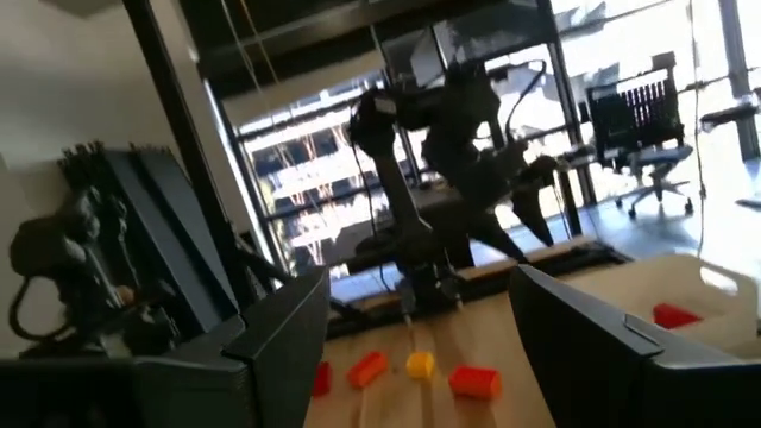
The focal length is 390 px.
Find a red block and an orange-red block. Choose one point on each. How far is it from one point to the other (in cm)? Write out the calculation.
Red block: at (672, 316), depth ≈ 49.1 cm
Orange-red block: at (473, 381), depth ≈ 50.2 cm
Offset in the image plane ≈ 26.8 cm
Depth offset = 50.2 − 49.1 = 1.1 cm
Distance = √(offset in the image plane² + depth offset²) = √(26.8² + 1.1²) = 26.8 cm
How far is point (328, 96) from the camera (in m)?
3.555
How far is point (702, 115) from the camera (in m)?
2.329
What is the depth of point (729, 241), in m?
2.401
